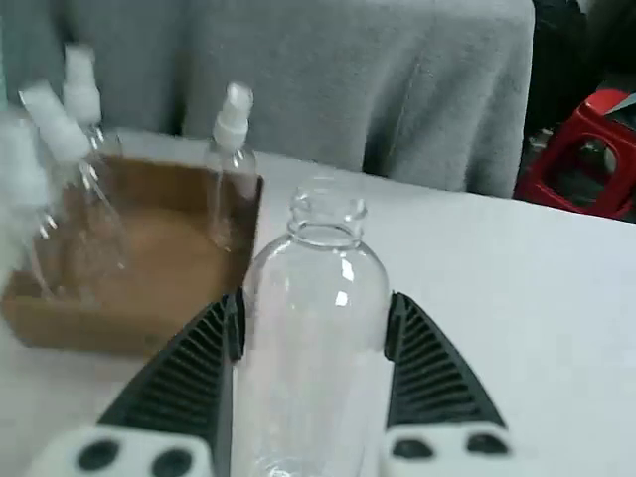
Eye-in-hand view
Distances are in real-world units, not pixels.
Query: Say how far the spot at pixel (492,310) is from the spot at pixel (311,244). Tell me briefly.
Result: About 32.0 cm apart.
Query: If you stretched a string from the spot at pixel (514,347) straight to the spot at pixel (620,280), how long would it be? Tell me briefly.
Result: Roughly 17.1 cm.
Query: Depth estimate for the spot at pixel (514,347), please. Answer in a sentence.
Result: It's roughly 37.8 cm from the lens.
Query: How far off is the spot at pixel (620,280) from whoever took this picture? Answer in a sentence.
Result: That's 45.9 cm.
Query: Report the depth value at the spot at pixel (204,345). Answer in a sentence.
Result: It's roughly 10.4 cm from the lens.
Query: Quick one: depth of the spot at pixel (492,310)? Tell me briefly.
Result: Estimated at 40.1 cm.
Query: From the viewpoint of this shot, is the spot at pixel (363,136) under 23 cm away?
Result: no
